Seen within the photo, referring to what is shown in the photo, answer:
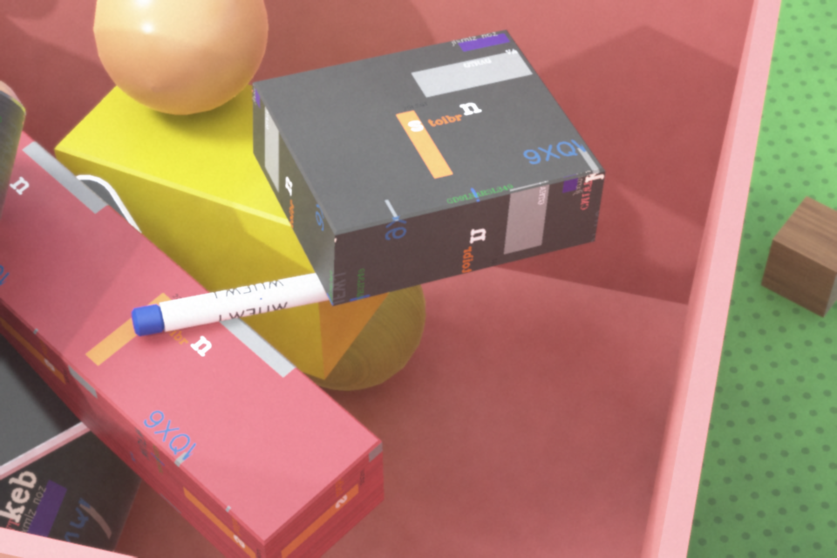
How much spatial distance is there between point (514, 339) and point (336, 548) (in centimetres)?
11.7

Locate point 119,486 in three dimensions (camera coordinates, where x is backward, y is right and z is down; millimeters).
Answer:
(-678, -101, 71)

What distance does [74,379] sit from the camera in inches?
23.10

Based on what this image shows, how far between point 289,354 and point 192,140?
7.8 centimetres

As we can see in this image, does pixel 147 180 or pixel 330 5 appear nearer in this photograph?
pixel 147 180

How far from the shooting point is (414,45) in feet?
2.362

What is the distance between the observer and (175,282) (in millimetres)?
597

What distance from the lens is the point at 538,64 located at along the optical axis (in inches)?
28.07

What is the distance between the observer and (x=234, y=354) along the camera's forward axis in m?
0.582

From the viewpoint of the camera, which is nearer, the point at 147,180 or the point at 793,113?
the point at 147,180

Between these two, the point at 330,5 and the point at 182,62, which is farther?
the point at 330,5

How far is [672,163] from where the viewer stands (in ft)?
2.412

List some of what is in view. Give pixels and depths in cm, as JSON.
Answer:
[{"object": "box", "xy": [424, 165], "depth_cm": 58.5}]

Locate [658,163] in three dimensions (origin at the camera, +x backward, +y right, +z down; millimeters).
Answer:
(-737, 89, -43)

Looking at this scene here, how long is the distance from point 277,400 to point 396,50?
0.193 m

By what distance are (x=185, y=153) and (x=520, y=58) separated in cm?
11.6

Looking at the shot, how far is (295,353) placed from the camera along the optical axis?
26.32 inches

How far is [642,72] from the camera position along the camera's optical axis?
2.311ft
